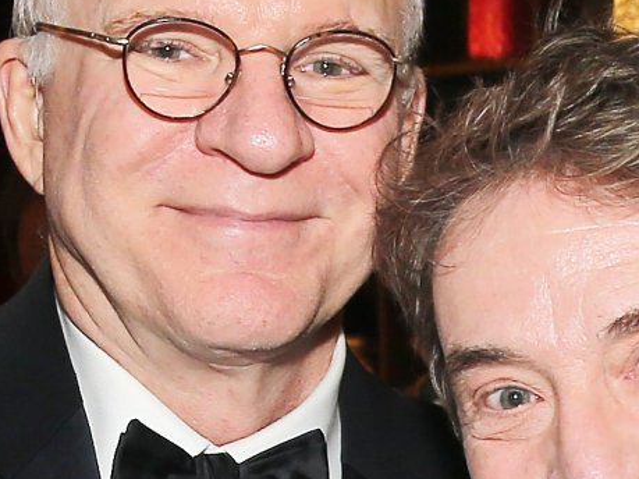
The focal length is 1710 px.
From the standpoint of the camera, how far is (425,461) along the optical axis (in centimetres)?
225

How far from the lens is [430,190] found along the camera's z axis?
183 centimetres

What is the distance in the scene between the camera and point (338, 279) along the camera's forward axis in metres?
2.02

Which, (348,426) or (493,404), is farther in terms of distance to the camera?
(348,426)

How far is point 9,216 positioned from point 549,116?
258cm

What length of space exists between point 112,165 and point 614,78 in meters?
0.57

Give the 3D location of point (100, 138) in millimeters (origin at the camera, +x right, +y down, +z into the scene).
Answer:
(-246, -114, 1945)

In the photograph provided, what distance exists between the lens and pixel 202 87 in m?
1.93

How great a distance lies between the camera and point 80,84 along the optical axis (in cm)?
198

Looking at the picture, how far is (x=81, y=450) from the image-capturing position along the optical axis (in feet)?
6.57

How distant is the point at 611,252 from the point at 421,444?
68cm

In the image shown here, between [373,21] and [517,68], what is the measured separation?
0.22m

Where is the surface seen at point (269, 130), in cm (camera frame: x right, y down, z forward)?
(-6, -12, 190)

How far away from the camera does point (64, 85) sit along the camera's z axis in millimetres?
2011

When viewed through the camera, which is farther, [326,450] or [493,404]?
[326,450]

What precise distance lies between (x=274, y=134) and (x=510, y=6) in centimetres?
264

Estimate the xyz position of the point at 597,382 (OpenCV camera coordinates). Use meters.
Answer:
(0.28, 0.14, 1.67)

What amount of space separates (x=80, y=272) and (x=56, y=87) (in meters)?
0.22

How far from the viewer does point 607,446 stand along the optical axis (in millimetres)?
1659

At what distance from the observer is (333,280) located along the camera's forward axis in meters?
2.01
